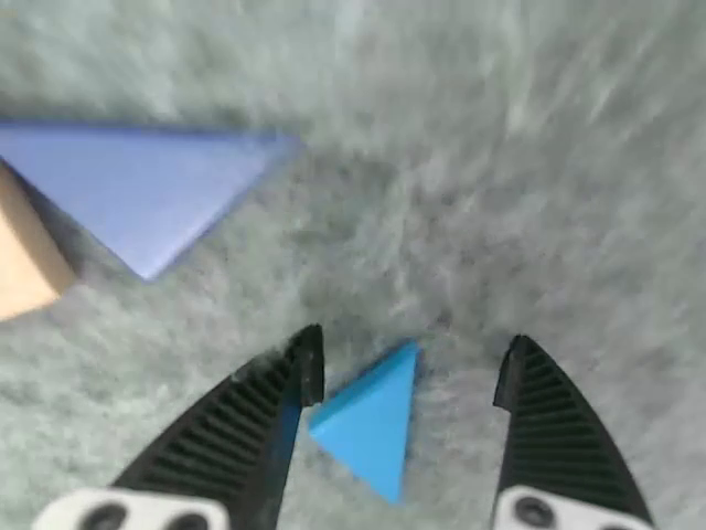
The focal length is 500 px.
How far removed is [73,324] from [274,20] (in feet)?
0.29

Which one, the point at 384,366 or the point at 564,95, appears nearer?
the point at 564,95

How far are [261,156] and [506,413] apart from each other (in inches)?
3.42

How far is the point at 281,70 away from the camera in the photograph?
10.0cm

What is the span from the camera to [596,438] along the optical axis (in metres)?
0.09

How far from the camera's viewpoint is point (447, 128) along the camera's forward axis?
102mm

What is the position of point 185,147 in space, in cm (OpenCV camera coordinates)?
(-3.2, -2.2, 10.1)

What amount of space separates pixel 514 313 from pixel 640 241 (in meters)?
0.03

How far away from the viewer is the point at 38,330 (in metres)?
0.13

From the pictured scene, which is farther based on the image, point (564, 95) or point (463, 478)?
point (463, 478)

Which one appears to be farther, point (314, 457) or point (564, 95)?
point (314, 457)

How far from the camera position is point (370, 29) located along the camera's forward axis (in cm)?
9.6

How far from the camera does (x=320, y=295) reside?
0.389 feet

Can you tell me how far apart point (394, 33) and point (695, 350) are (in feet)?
0.33

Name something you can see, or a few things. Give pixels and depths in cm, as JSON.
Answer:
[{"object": "purple triangle", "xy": [143, 189], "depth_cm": 10.5}, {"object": "small light blue triangle", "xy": [370, 424], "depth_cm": 12.5}]

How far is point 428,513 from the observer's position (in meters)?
0.14

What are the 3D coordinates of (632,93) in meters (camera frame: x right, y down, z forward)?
(0.056, -0.032, 0.098)

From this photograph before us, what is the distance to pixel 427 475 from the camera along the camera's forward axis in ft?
0.45
